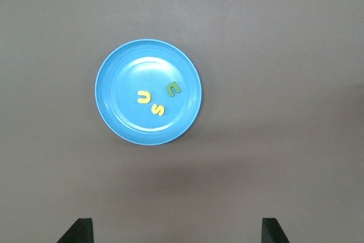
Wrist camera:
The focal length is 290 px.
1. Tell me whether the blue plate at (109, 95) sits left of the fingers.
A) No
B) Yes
B
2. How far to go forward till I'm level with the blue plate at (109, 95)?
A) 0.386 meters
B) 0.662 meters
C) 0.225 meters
A
